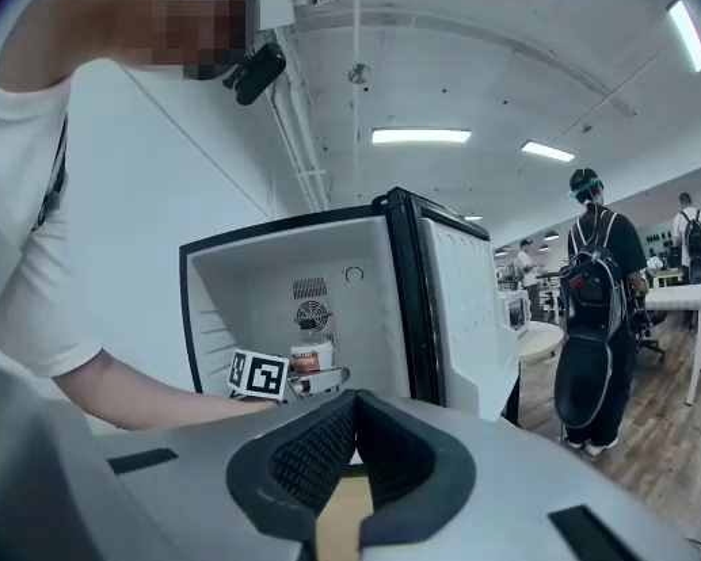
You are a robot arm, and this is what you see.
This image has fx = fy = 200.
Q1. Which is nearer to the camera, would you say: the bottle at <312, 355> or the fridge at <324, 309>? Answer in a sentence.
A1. In this photo, of the bottle at <312, 355> and the fridge at <324, 309>, the one closer to the camera is the bottle.

